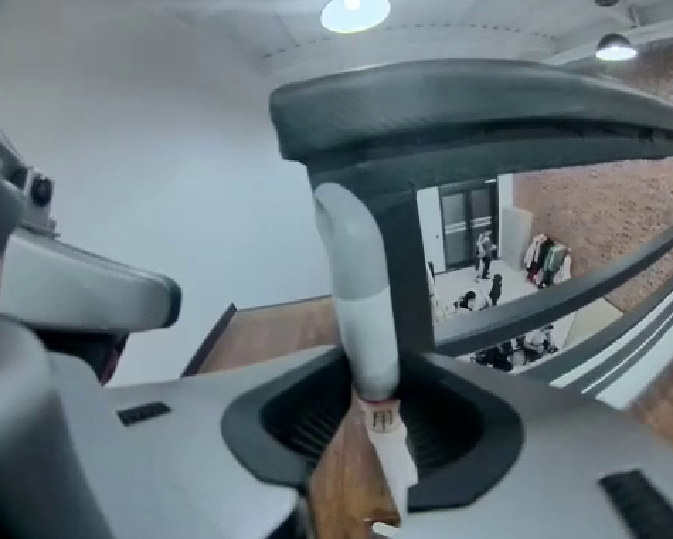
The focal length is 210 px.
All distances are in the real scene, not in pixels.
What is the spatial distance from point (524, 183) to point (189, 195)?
685.7 cm

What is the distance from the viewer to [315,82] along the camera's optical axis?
3.50 inches

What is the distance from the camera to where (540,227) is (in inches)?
154.32

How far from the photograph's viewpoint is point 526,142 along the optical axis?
91 mm

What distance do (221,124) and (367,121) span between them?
2.763m

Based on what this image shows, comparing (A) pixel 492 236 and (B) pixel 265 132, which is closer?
(B) pixel 265 132

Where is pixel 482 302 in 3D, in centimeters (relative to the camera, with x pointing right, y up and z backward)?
(311.9, -81.9, -399.7)

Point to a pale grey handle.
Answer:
(354,307)

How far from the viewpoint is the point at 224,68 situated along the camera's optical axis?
6.008 ft

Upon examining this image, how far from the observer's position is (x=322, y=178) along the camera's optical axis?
0.127 m

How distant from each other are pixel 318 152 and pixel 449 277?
6.814 meters

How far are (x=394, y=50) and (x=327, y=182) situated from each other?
4.953 metres

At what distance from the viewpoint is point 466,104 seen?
81 millimetres

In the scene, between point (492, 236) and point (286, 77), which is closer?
point (286, 77)

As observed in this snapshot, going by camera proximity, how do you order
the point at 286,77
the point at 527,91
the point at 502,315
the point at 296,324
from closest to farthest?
the point at 527,91, the point at 502,315, the point at 296,324, the point at 286,77

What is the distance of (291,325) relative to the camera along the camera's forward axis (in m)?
1.678

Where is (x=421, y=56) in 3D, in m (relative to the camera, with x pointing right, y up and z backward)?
(1.621, 4.534, -2.982)

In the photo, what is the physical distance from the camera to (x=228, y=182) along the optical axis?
2.210m
